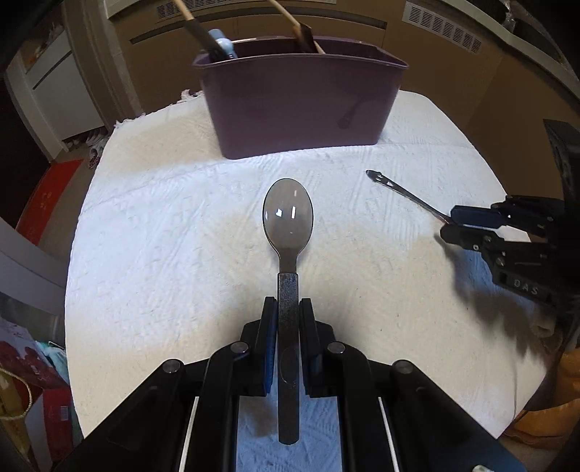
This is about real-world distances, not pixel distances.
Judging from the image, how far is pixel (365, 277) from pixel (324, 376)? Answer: 105 millimeters
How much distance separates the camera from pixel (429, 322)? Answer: 145 millimeters
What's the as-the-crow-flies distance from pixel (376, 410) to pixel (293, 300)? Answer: 76 millimeters
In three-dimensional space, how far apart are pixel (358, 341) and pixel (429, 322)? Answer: 63 millimeters
